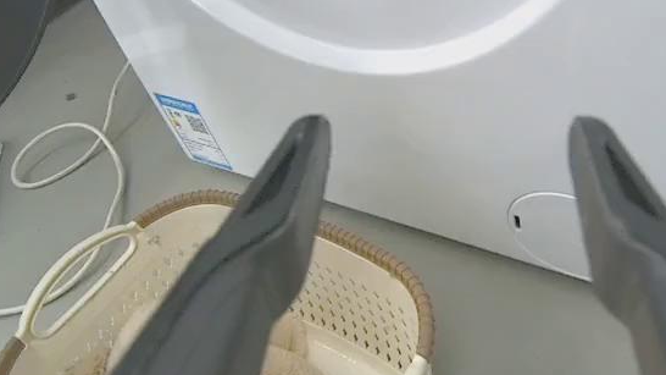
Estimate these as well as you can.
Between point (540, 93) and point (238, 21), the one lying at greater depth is point (238, 21).
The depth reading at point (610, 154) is 9.1 cm.
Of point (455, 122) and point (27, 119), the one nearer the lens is point (455, 122).
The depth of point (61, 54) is 119.0 cm.
